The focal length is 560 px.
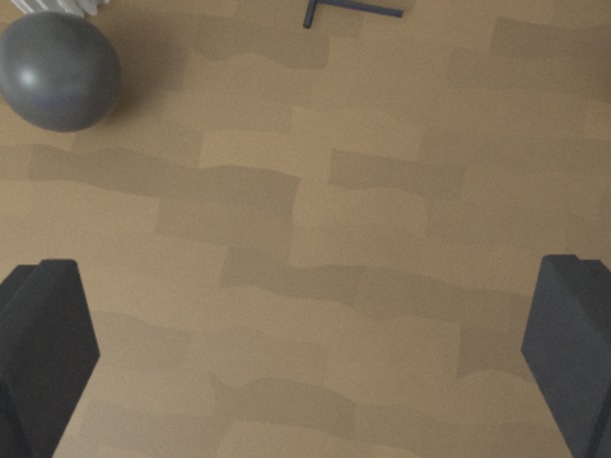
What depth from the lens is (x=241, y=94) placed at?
8.69 inches

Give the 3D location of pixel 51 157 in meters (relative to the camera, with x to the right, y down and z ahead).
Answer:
(-0.100, -0.028, 0.222)

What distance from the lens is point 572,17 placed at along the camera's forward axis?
0.216m

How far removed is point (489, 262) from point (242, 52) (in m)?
0.126

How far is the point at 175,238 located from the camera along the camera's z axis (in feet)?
0.699

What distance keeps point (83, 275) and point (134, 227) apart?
0.086 ft

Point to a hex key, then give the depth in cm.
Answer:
(349, 5), 22.1 cm

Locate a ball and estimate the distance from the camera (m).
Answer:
(57, 71), 0.185 m

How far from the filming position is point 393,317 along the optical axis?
0.663ft

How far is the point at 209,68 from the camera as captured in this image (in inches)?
8.80

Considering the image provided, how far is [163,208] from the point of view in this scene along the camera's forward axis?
0.707ft

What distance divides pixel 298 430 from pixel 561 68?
0.169 metres

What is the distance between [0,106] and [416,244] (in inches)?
6.88

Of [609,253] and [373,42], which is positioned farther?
[373,42]

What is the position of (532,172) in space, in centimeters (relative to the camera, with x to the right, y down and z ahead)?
(8.6, -2.1, 20.7)

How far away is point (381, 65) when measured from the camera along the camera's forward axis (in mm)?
218

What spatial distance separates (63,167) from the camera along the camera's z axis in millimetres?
221
